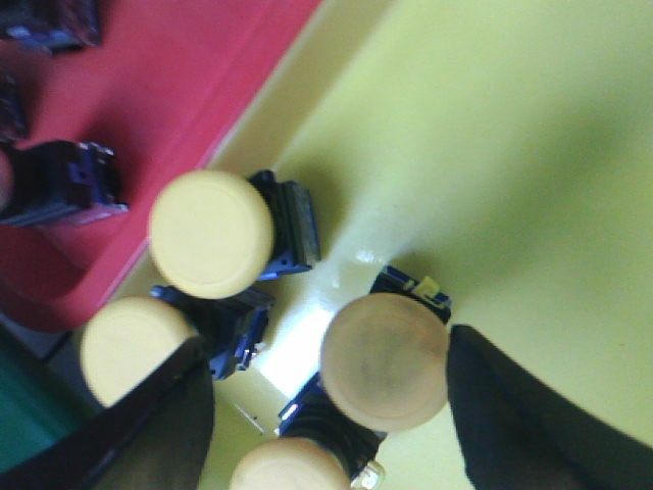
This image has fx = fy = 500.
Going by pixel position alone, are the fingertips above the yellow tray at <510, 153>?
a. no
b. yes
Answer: a.
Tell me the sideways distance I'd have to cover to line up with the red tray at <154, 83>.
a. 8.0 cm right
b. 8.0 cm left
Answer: b.
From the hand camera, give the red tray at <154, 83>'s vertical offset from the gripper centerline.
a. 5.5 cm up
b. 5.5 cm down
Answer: a.
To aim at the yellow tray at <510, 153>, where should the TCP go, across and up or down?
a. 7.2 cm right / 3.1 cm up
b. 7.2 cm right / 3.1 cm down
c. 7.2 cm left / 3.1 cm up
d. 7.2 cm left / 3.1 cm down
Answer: a.
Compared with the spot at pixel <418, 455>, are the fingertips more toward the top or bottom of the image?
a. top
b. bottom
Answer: a.
